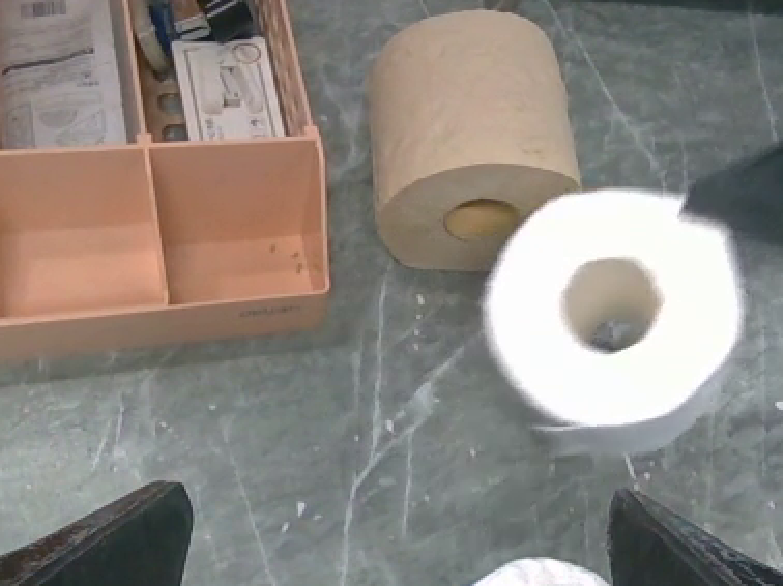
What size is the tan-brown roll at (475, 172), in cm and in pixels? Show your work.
True size: about 14.1 cm
Endpoints: (466, 13), (482, 270)
Apparent size = sqrt((482 - 466)^2 + (270 - 13)^2) = 257 px
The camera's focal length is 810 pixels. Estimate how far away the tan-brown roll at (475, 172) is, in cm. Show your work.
Distance from the camera = focal length * true size / apparent size = 810 * 14.1 / 257 = 44.4 cm
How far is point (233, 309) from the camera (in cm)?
41.8
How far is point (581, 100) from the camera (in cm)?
57.2
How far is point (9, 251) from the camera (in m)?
0.410
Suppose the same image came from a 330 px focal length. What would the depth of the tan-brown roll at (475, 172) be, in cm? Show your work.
Distance from the camera = focal length * true size / apparent size = 330 * 14.1 / 257 = 18.1 cm
